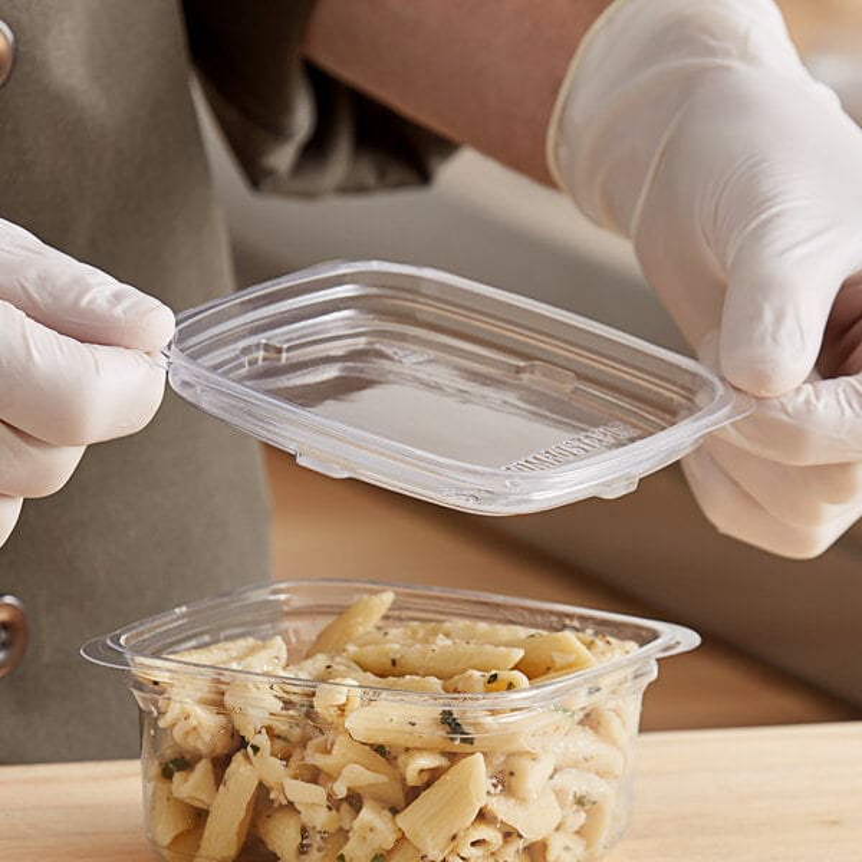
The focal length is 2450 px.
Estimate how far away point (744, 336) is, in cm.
65.6
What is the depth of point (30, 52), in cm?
70.7
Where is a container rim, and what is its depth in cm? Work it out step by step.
Pixel: (516, 698)
Endpoints: (94, 638), (693, 647)
Apparent span = sqrt((693 - 94)^2 + (647 - 638)^2) = 599 px
True span: about 14.0 cm
Depth = focal length * true span / apparent span = 2450 * 14.0 / 599 = 57.3 cm
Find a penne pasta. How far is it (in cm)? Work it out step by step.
Pixel: (433, 658)
Endpoints: (348, 657), (523, 654)
Apparent span = sqrt((523 - 348)^2 + (657 - 654)^2) = 175 px
True span: about 4.1 cm
Depth = focal length * true span / apparent span = 2450 * 4.1 / 175 = 57.4 cm
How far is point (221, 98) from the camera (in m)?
0.859
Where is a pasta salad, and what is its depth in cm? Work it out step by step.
Pixel: (391, 746)
Endpoints: (145, 754), (632, 737)
Apparent span = sqrt((632 - 145)^2 + (754 - 737)^2) = 487 px
True span: about 11.0 cm
Depth = focal length * true span / apparent span = 2450 * 11.0 / 487 = 55.3 cm
